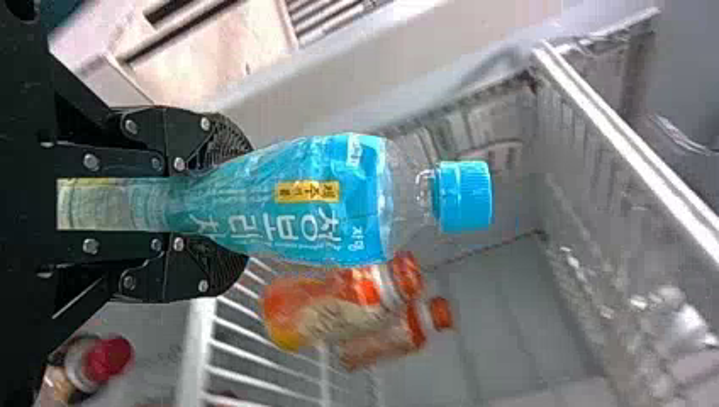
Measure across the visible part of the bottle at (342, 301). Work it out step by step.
Real size: about 12.7 cm
Endpoints: (265, 319), (421, 284)
Size in pixels = sqrt((421 - 265)^2 + (319 - 284)^2) = 160 px
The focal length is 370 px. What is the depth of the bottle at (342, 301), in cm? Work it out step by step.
Depth = focal length * real size / size in pixels = 370 * 12.7 / 160 = 29.4 cm
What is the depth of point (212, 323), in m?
0.249
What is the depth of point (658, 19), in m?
0.294
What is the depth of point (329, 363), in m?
0.384
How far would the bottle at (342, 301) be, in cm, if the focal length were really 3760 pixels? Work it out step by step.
Depth = focal length * real size / size in pixels = 3760 * 12.7 / 160 = 298.4 cm
